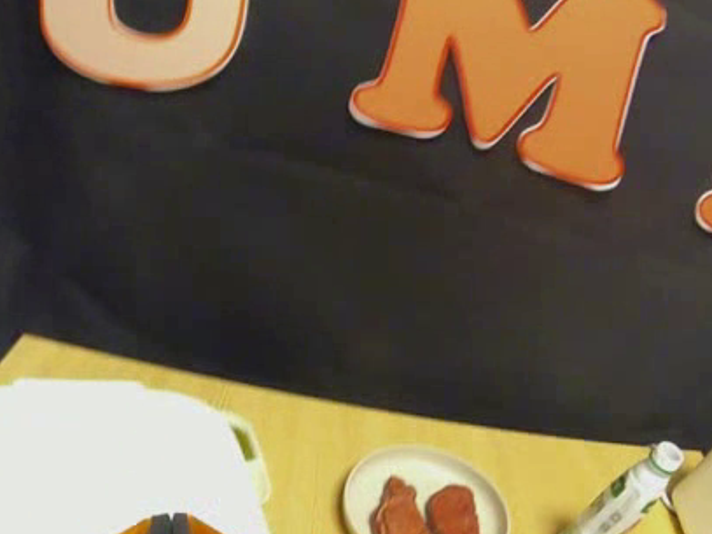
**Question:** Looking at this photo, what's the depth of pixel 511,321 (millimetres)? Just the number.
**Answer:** 749

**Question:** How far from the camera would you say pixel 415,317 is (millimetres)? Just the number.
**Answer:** 763

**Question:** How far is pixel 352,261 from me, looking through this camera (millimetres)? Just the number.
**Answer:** 737

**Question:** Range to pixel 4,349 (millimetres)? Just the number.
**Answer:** 888

